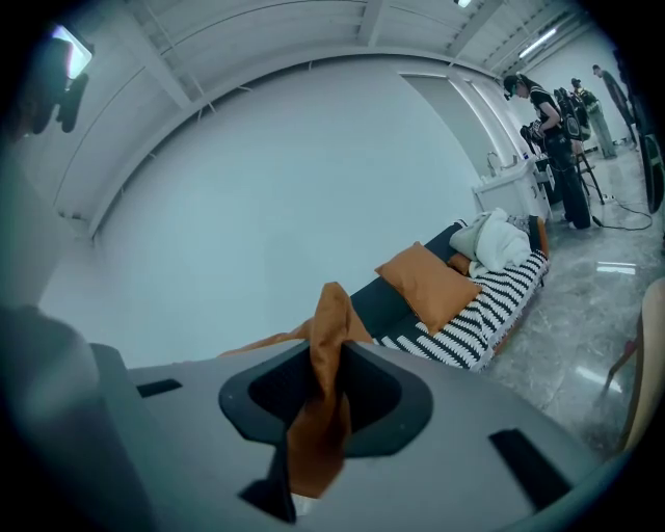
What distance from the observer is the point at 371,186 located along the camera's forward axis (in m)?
1.029

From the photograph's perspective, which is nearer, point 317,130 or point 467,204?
point 317,130

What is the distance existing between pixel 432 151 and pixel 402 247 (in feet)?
3.099

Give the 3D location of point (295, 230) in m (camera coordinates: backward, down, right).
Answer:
(-0.997, -0.224, -0.249)

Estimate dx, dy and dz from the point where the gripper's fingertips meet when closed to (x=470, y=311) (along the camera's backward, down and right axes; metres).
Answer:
(-0.504, 0.177, 0.676)

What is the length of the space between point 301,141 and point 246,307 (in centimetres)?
124.9

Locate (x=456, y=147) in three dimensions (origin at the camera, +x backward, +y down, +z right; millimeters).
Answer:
(-1086, -1151, 1204)

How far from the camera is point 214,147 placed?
2.944 feet

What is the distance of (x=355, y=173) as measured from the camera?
1013 mm

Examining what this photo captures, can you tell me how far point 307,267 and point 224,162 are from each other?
1.020 m

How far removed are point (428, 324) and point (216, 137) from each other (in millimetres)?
1961

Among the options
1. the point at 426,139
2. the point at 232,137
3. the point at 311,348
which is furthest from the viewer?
the point at 426,139

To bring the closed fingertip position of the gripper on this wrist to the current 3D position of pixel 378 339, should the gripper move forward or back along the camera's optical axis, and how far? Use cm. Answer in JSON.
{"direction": "forward", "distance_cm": 74.8}

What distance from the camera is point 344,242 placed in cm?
103.0

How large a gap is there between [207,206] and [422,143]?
5.894 ft

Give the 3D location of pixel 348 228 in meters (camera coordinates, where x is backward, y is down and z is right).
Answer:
(-1.028, -0.242, 0.099)

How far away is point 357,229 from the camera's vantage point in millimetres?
1034

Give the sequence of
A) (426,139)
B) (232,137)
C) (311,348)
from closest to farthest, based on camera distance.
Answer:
(311,348), (232,137), (426,139)

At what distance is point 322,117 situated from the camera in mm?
965

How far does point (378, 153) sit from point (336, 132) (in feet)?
1.181

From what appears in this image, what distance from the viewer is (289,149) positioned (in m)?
0.959

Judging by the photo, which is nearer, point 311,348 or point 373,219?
point 311,348

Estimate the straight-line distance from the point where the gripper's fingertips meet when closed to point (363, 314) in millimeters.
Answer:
925

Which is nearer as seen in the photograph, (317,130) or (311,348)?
(311,348)

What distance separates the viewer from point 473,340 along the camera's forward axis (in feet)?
1.556

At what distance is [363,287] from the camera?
1054 mm

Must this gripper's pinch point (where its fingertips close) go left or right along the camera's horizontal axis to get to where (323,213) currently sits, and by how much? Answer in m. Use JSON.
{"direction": "left", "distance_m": 0.060}
